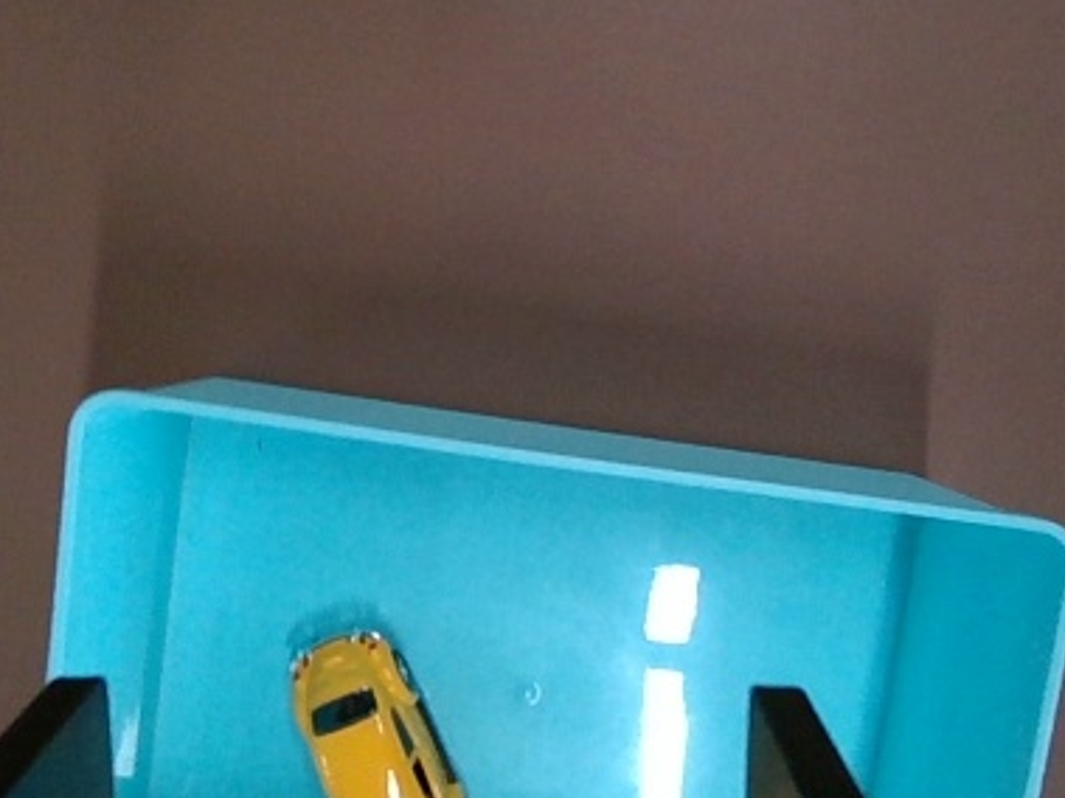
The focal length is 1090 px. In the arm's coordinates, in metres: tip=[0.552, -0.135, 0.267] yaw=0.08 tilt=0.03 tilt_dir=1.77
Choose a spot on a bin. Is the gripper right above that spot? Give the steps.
Bin: pixel (982, 619)
Where the gripper would land: (474, 437)
Gap right in the picture ≈ 0.183 m
Gap up in the picture ≈ -0.074 m
Picture right, in the arm's axes = (cos(yaw), sin(yaw)) = (cos(0.08), sin(0.08)) = (0.997, 0.080)
Picture up, in the arm's axes = (-sin(yaw), cos(yaw)) = (-0.080, 0.997)
Move = gap right * picture right + gap up * picture up = 0.183 * (0.997, 0.080) + (-0.074) * (-0.080, 0.997) = (0.188, -0.059) m
Goal = tip + move = (0.552, -0.135) + (0.188, -0.059) = (0.740, -0.194) m
Length of the move = sqrt(0.188^2 + (-0.059)^2) = 0.197 m
Lined up (within 0.02 m)? 0.197 >= 0.02, so no
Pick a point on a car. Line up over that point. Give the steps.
Car: pixel (383, 762)
Where the gripper would land: (474, 437)
Gap right in the picture ≈ -0.038 m
Gap up in the picture ≈ -0.131 m
Picture right, in the arm's axes = (cos(yaw), sin(yaw)) = (cos(0.08), sin(0.08)) = (0.997, 0.080)
Picture up, in the arm's axes = (-sin(yaw), cos(yaw)) = (-0.080, 0.997)
Move = gap right * picture right + gap up * picture up = -0.038 * (0.997, 0.080) + (-0.131) * (-0.080, 0.997) = (-0.027, -0.134) m
Goal = tip + move = (0.552, -0.135) + (-0.027, -0.134) = (0.525, -0.269) m
Length of the move = sqrt((-0.027)^2 + (-0.134)^2) = 0.137 m
Lined up already (within 0.02 m)? 0.137 >= 0.02, so no
